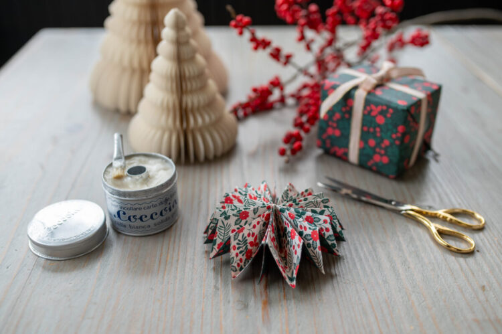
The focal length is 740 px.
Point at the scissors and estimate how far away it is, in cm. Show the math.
Location: (416, 213)
Edge pixels: (317, 183), (480, 228)
Apparent size = √((480 − 317)² + (228 − 183)²) = 169 px
Real size ≈ 15.6 cm
Depth = focal length × real size / apparent size = 740 × 15.6 / 169 = 68.3 cm
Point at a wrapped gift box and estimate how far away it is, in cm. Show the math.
Location: (377, 117)
Edge pixels: (320, 121), (436, 112)
Apparent size = √((436 − 320)² + (121 − 112)²) = 116 px
Real size ≈ 11.7 cm
Depth = focal length × real size / apparent size = 740 × 11.7 / 116 = 74.6 cm
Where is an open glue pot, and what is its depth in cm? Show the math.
Location: (140, 192)
Edge pixels: (120, 134), (152, 233)
Apparent size = √((152 − 120)² + (233 − 134)²) = 104 px
Real size ≈ 9.1 cm
Depth = focal length × real size / apparent size = 740 × 9.1 / 104 = 64.8 cm
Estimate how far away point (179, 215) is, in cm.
68.2
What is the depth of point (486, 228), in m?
0.67
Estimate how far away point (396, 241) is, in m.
0.65
